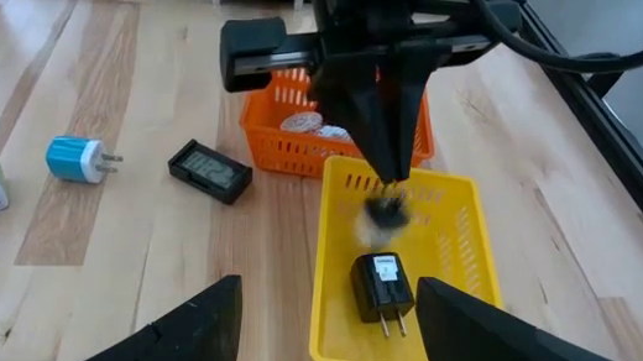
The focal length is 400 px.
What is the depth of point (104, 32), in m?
0.45
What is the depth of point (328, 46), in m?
0.22
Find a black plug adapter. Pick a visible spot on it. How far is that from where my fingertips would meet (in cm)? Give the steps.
Where the fingertips would meet: at (332, 292), depth ≈ 10.9 cm
Black plug adapter: at (382, 287), depth ≈ 26.2 cm
Ahead = object depth − fingertip depth = 26.2 − 10.9 = 15.3 cm
Right of the fingertips ≈ 4.8 cm
Down from the fingertips ≈ 2.3 cm
Total distance = √(ahead² + right² + down²) = √(15.3² + 4.8² + 2.3²) = 16.2 cm
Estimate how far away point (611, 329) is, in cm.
30.2
